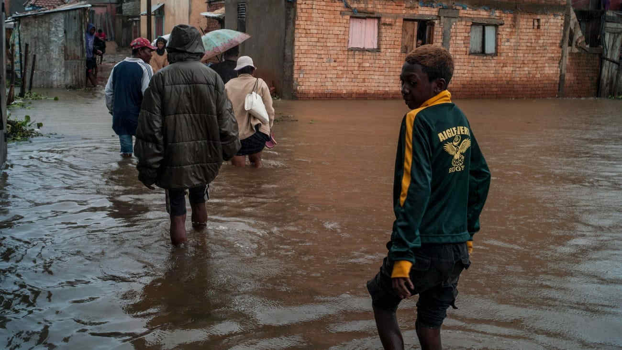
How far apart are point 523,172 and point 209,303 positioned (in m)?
5.37

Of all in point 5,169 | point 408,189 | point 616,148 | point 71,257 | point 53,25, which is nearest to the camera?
point 408,189

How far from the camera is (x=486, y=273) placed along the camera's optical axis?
14.1ft

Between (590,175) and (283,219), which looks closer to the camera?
(283,219)

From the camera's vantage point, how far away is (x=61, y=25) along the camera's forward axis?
18.8 meters

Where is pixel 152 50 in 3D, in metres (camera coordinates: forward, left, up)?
(7.50, 1.86, 1.47)

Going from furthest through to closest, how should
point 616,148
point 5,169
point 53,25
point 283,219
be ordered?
point 53,25 → point 616,148 → point 5,169 → point 283,219

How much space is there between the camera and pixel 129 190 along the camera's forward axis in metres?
6.45

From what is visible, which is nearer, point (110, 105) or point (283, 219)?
point (283, 219)

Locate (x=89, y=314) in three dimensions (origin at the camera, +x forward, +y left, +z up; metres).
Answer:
(3.48, 1.21, -0.76)

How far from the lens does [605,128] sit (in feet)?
43.6

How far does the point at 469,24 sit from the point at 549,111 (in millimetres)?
5151

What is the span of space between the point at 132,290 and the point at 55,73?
17045 mm

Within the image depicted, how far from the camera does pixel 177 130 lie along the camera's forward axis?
4.38 metres

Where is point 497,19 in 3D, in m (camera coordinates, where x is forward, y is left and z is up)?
(21.66, -6.32, 5.27)

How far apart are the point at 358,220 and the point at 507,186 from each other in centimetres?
233

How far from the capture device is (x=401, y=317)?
3555 mm

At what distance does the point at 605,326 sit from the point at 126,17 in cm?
4004

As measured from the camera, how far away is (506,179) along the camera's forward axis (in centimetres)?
742

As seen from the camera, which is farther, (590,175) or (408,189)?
(590,175)

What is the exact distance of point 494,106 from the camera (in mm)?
18609

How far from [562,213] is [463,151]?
12.2 feet

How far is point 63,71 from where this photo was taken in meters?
19.2
